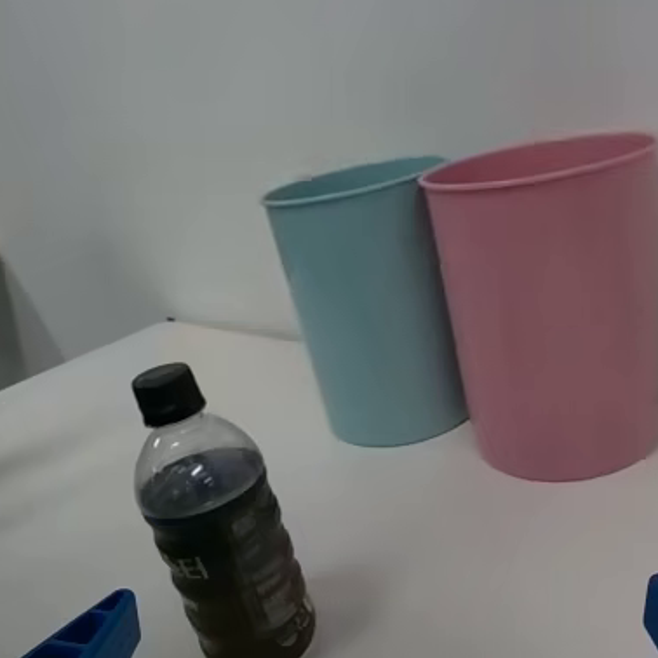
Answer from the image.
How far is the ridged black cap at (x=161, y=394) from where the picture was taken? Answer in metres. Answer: 0.330
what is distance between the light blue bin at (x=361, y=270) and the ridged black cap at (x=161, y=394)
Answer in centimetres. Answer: 24.6
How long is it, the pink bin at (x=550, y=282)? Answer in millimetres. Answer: 266
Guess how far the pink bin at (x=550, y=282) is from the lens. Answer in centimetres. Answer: 44.0
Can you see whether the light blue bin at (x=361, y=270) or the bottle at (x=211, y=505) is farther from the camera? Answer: light blue bin
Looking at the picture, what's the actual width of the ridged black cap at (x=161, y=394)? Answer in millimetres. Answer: 29
